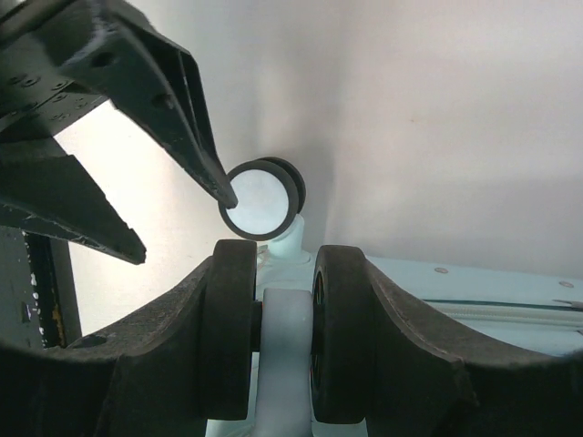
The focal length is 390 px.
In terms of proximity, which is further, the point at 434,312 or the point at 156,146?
the point at 156,146

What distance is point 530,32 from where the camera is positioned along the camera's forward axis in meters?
0.288

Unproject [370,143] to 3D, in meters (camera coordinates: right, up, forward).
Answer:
(0.062, 0.059, 0.308)

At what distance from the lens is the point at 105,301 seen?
1.115 ft

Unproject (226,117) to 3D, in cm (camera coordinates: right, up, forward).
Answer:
(-5.0, 7.7, 30.2)

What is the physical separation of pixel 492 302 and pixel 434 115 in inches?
5.75

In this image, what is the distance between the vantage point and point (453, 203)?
0.321 metres

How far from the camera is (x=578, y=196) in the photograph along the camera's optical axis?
1.052 feet

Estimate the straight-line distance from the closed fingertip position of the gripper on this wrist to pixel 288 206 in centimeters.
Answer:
11.7

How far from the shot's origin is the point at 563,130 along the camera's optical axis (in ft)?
1.007

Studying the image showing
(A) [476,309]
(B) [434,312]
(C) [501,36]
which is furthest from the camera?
(C) [501,36]

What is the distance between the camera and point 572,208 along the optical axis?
32.4 centimetres

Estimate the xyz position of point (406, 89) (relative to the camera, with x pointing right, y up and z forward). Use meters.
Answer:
(0.088, 0.098, 0.298)

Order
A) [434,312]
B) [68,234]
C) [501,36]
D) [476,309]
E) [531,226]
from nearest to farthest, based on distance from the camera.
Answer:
[434,312], [68,234], [476,309], [501,36], [531,226]

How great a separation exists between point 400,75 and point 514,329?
192 mm

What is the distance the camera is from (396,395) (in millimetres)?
80

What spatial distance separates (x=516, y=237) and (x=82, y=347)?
0.347 metres

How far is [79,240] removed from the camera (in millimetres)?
184

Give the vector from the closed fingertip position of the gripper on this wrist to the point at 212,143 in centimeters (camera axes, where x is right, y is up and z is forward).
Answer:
(-4.1, 5.7, 5.9)

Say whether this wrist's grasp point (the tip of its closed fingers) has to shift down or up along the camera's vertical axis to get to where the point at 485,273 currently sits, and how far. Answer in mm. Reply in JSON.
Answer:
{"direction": "down", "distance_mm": 27}

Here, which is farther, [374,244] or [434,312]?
[374,244]

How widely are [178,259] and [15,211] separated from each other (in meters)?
0.178

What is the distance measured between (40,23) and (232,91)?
19.9 centimetres

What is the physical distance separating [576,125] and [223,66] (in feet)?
0.913

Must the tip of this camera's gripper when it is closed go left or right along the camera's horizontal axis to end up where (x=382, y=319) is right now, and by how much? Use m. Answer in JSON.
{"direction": "right", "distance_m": 0.023}

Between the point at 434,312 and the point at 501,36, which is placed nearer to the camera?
the point at 434,312

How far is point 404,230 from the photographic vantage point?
1.072 ft
